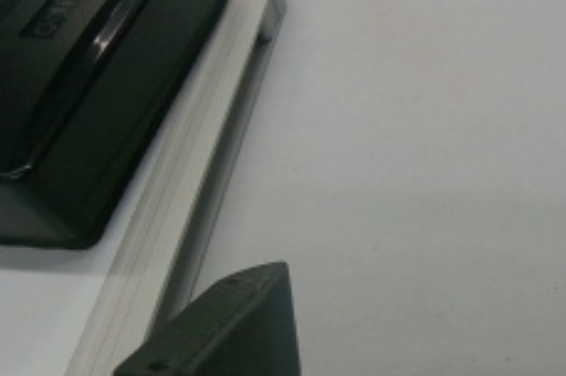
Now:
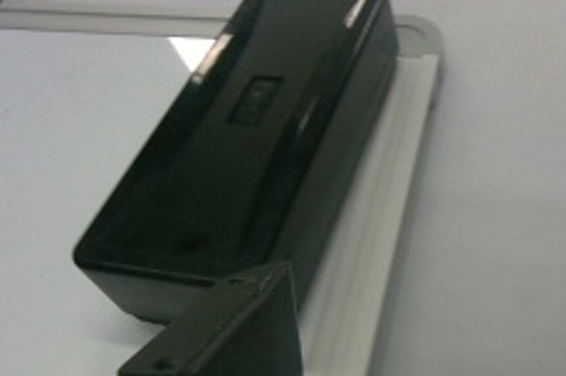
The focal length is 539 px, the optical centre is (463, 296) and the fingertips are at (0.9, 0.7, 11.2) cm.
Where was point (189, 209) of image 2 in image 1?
out of view
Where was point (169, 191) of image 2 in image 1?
out of view
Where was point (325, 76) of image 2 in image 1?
out of view
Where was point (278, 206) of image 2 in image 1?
[63, 107]
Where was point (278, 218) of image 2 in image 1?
[62, 118]
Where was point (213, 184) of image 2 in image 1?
out of view
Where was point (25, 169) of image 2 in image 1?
out of view
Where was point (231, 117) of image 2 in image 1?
[24, 31]
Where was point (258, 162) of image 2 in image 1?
[48, 69]
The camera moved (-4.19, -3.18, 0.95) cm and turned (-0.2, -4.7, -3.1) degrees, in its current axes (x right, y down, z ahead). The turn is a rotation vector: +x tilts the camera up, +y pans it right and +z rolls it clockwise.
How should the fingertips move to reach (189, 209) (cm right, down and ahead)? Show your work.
In image 1: out of view, so can't triangulate
Depth by eye ≈ 13.6 cm
Right of the camera = (x - centre x) · depth / focal length = (189 - 463) · 13.6 / 539 = -6.9 cm
Down from the camera = (y - centre y) · depth / focal length = (209 - 296) · 13.6 / 539 = -2.2 cm
From the fingertips = (right, down, depth) - fingertips = (-6.9, -2.2, 13.6) - (0.9, 0.7, 11.2) = (-7.8, -2.9, 2.4) cm
Would the fingertips close on that exact spot? no
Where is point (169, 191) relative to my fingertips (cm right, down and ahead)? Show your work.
In image 1: out of view, so can't triangulate
Depth by eye ≈ 14.0 cm
Right of the camera = (x - centre x) · depth / focal length = (169 - 463) · 14.0 / 539 = -7.6 cm
Down from the camera = (y - centre y) · depth / focal length = (191 - 296) · 14.0 / 539 = -2.7 cm
From the fingertips = (right, down, depth) - fingertips = (-7.6, -2.7, 14.0) - (0.9, 0.7, 11.2) = (-8.5, -3.4, 2.8) cm
Would the fingertips close on that exact spot? no
